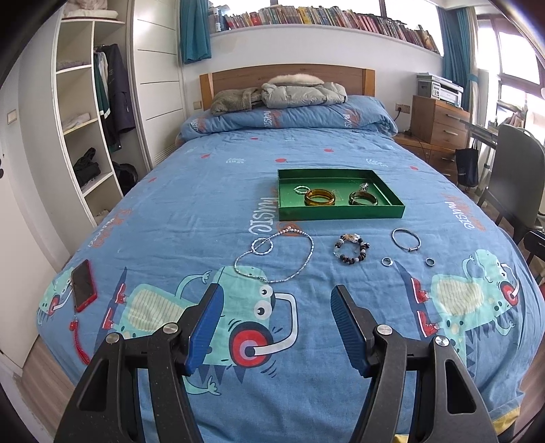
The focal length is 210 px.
Between the surface at (x=202, y=280) and the surface at (x=337, y=109), the one closer to the camera is the surface at (x=202, y=280).
Between the surface at (x=449, y=269) and the surface at (x=119, y=351), the one closer to the camera is the surface at (x=119, y=351).
The distance from the camera to the surface at (x=264, y=102) comes out to 48.2 inches.
Looking through the camera, the surface at (x=331, y=90) is about 47.9 inches away.
Along the camera's viewing axis, the surface at (x=112, y=192) is 41.7 inches out.
